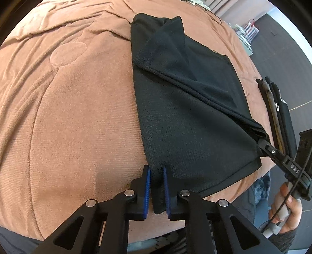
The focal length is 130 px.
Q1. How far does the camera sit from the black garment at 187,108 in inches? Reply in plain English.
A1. 5.7 in or so.

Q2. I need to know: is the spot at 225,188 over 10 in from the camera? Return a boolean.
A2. False

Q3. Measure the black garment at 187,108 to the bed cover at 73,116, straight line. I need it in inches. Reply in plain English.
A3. They're about 4.9 in apart.

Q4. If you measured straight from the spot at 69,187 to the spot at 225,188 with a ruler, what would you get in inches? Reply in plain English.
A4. Straight line: 7.8 in.

